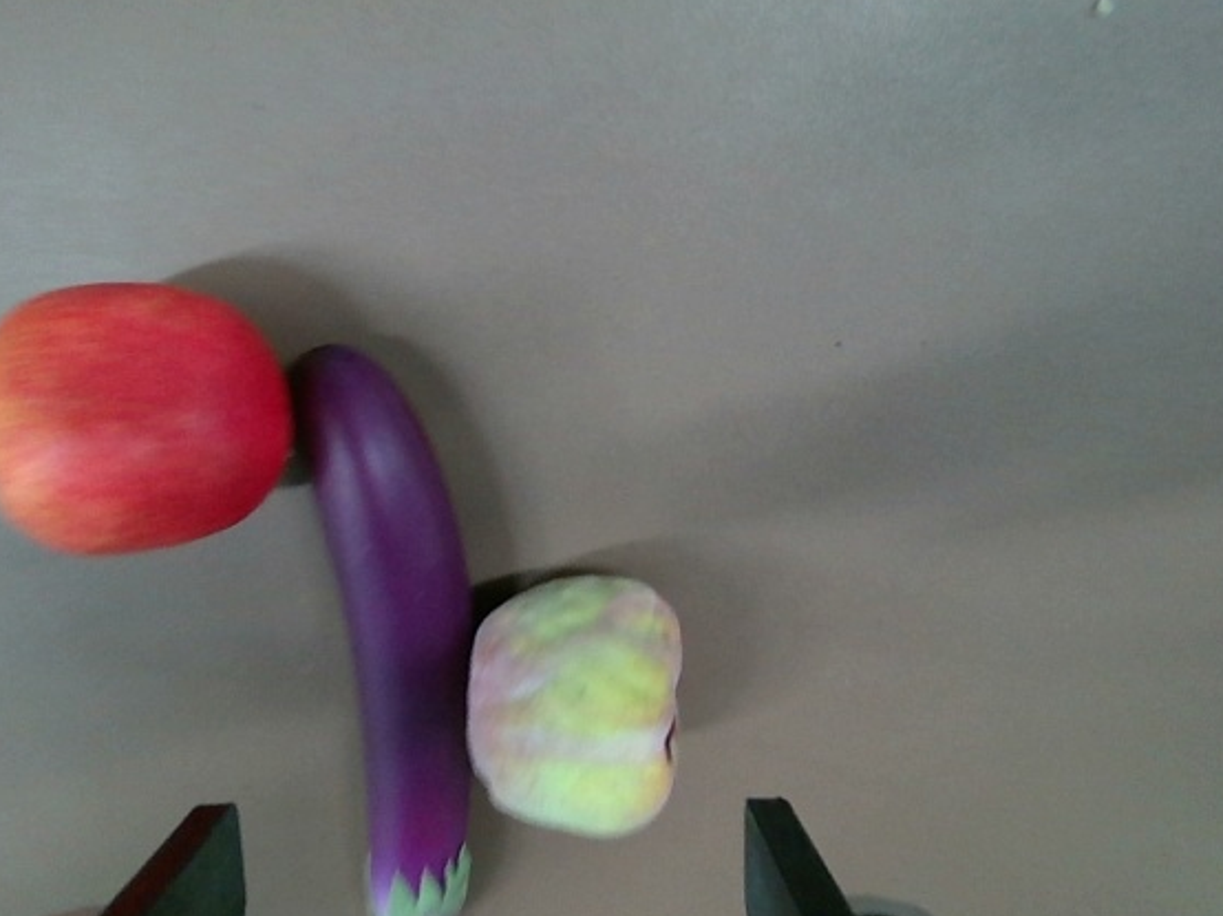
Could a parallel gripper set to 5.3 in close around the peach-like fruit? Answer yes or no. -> Yes.
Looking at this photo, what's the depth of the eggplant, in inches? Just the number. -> 10
